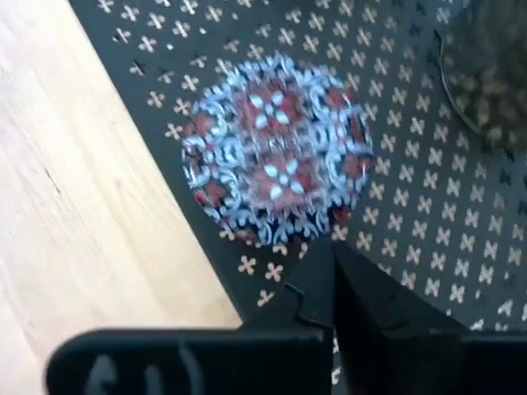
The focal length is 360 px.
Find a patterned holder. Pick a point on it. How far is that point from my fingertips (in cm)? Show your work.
Where the fingertips would meet: at (334, 257), depth: about 10.9 cm
Patterned holder: at (277, 143), depth: about 11.1 cm
Forward = object depth - fingertip depth = 11.1 - 10.9 = 0.2 cm
Right of the fingertips: about -1.7 cm
Down from the fingertips: about -3.5 cm
Total distance = sqrt(forward^2 + right^2 + down^2) = sqrt(0.2^2 + (-1.7)^2 + (-3.5)^2) = 3.9 cm
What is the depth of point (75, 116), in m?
0.280
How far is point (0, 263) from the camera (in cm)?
26.3
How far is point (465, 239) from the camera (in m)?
0.157
